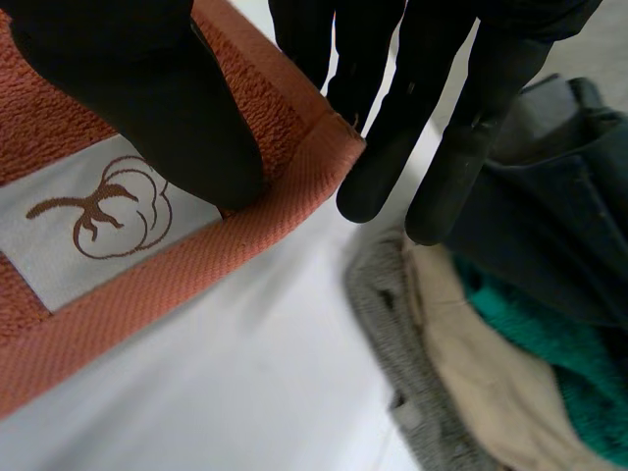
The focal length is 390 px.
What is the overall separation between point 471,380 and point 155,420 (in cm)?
17.3

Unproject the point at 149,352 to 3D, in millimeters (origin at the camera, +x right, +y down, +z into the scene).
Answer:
(-69, 52, 165)

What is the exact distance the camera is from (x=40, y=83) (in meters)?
0.167

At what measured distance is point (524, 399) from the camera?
21.7 centimetres

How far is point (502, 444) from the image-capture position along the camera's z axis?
0.736 feet

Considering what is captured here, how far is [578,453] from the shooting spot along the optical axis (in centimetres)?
21.8

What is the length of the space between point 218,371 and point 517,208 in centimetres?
16.0

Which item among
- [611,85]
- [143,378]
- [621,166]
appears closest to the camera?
[621,166]

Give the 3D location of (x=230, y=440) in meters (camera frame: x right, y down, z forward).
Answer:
(-0.037, 0.096, 0.177)

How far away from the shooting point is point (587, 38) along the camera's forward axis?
0.468 metres

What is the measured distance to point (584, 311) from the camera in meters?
0.168

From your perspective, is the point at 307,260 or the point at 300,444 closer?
the point at 300,444

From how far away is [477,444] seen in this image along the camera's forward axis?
249 millimetres

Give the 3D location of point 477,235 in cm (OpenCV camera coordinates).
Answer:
(8.2, 0.1, 18.9)

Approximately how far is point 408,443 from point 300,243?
155mm

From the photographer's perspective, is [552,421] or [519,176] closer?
[519,176]

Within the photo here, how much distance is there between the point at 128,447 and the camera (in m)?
0.147

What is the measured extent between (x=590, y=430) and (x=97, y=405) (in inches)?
10.08

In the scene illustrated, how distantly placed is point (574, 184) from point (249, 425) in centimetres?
17.4

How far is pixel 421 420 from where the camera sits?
257mm

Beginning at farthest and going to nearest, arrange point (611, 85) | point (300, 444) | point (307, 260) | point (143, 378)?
point (611, 85), point (307, 260), point (300, 444), point (143, 378)

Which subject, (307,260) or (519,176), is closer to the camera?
(519,176)

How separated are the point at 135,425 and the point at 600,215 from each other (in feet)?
0.633
